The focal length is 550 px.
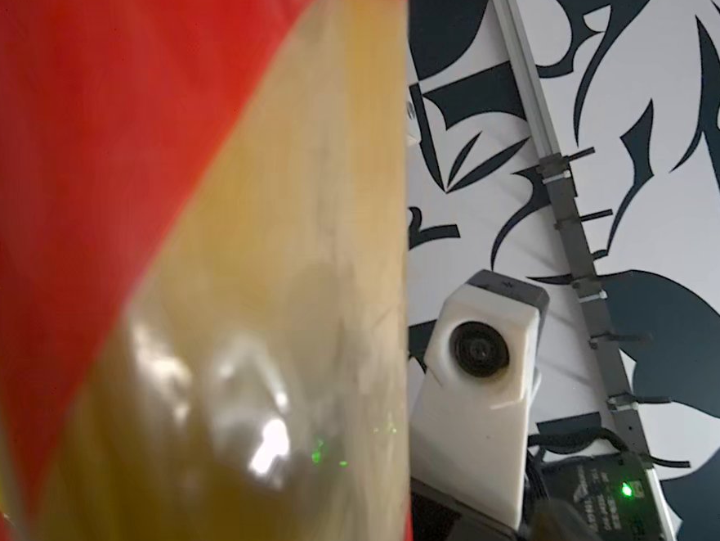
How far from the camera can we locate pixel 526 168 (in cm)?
77.1

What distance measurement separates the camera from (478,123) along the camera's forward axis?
78.8 centimetres

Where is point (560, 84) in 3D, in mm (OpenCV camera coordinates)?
(277, -243, 743)

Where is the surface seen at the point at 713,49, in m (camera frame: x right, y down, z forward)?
(0.450, -0.265, 0.681)

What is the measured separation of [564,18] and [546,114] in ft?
0.42

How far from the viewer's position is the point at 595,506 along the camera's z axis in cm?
25.1

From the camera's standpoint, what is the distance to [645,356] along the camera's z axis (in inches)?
29.04

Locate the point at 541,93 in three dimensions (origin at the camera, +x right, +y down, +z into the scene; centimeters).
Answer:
(25.0, -23.0, 74.1)

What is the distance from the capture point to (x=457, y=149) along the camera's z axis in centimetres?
80.1

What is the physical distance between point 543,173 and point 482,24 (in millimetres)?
223

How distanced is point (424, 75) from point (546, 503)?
2.559ft

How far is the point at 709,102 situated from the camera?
27.05 inches

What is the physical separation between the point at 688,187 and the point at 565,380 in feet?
0.95

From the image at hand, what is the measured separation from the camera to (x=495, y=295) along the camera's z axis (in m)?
0.19

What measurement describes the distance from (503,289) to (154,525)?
154 millimetres

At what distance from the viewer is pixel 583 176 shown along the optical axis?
29.28 inches

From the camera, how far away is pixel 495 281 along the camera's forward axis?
195mm
